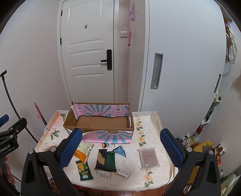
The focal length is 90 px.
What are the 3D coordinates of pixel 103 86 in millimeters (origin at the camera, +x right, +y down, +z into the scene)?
(-246, -241, 1305)

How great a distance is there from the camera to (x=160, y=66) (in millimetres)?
409

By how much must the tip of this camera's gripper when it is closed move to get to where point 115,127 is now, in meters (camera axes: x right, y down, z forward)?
(-0.030, 0.091, 0.343)

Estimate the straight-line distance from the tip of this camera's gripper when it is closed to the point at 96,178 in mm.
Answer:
292

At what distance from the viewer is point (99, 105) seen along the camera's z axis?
0.48 meters

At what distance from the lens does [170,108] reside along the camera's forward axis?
56.8 cm

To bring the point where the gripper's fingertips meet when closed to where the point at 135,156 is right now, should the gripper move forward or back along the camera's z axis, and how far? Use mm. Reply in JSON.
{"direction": "forward", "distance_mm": 212}

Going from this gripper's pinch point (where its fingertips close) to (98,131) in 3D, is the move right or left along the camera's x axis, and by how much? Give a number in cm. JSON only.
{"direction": "left", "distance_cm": 8.9}

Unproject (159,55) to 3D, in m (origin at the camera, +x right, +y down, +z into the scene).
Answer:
(0.187, -0.227, 0.375)

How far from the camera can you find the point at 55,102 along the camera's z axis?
41.78 inches

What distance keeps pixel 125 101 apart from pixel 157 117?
101.3 centimetres

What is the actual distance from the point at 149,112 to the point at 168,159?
29.1cm

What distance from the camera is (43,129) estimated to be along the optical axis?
0.76 metres

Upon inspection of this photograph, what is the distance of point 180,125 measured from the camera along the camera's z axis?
695mm

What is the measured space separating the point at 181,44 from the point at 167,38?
3.55 inches

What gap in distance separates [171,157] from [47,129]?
1.927 feet

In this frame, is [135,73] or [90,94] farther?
[90,94]

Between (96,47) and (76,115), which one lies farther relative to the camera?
(96,47)

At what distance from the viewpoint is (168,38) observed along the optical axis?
1.051ft

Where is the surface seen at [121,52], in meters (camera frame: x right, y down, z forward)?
(0.009, -0.630, 1.041)

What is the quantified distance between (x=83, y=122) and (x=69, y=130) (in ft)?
0.50

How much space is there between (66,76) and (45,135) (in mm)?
1074

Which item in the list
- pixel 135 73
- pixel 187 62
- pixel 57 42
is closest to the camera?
pixel 187 62

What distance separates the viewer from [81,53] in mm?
1017

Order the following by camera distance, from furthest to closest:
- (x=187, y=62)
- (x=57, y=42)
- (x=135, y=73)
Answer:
1. (x=57, y=42)
2. (x=135, y=73)
3. (x=187, y=62)

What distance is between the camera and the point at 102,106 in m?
0.48
